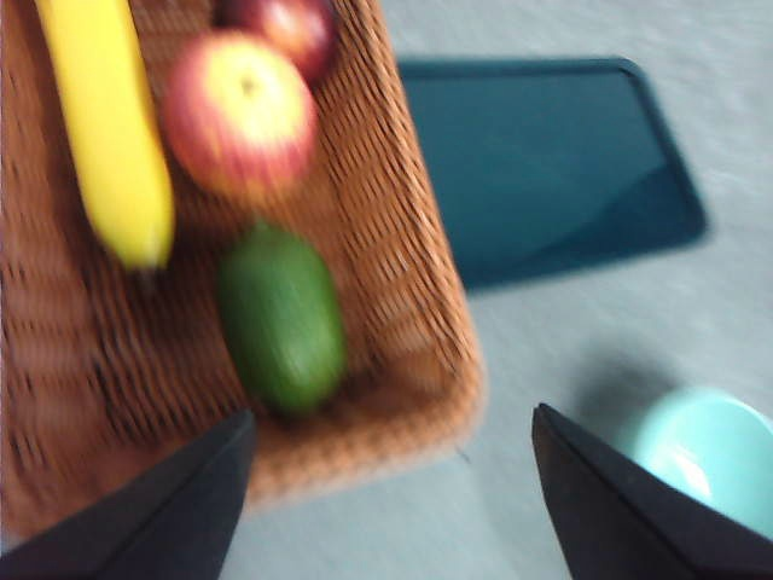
[request] Suppose a coordinate system puts the red apple at a lower x than the yellow banana. Toward which image side, right or left, does x increase? Return JSON.
[reply] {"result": "left"}
[request] If the gripper sweeps from the far left of the camera view to the far right, does it pass the red apple after or before passing its current position? Return JSON.
[reply] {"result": "before"}
[request] Which side of the yellow banana, right or left in the camera view, faces away from the avocado? Return JSON.
[reply] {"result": "left"}
